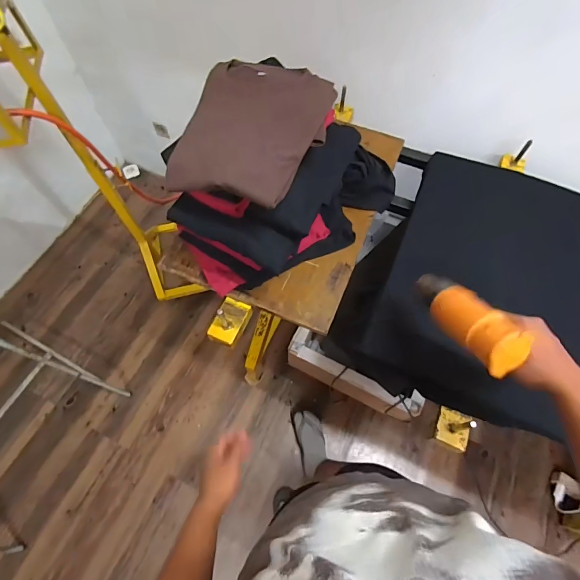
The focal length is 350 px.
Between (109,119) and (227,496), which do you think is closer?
(227,496)

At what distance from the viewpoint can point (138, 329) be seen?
1.636 meters

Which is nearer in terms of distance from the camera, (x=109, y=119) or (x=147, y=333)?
(x=147, y=333)

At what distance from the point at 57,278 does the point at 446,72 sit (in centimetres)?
186.7

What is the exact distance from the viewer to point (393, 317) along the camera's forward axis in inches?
27.43

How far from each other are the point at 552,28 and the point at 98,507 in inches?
80.45

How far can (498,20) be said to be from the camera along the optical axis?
0.928m

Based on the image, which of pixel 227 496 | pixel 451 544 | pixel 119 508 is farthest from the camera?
pixel 119 508

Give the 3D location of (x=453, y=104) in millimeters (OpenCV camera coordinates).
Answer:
(536, -608, 1142)

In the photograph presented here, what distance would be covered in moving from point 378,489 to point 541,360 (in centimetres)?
27.5

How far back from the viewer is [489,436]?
4.591 ft

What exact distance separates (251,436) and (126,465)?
49.0cm

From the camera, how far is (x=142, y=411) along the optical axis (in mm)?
1446

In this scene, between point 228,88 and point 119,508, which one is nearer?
point 228,88

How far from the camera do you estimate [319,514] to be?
387mm

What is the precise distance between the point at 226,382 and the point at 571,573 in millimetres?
1357

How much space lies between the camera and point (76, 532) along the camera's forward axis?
4.151ft

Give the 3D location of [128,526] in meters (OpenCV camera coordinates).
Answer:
(-0.592, 0.864, 1.278)

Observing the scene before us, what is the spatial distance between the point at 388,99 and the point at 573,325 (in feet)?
3.133

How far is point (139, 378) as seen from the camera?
59.94 inches

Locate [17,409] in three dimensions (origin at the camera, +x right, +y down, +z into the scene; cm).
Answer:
(-110.9, 48.6, 142.1)

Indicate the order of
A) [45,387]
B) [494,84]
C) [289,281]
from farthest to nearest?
1. [45,387]
2. [494,84]
3. [289,281]

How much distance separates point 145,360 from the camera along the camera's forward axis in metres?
1.560
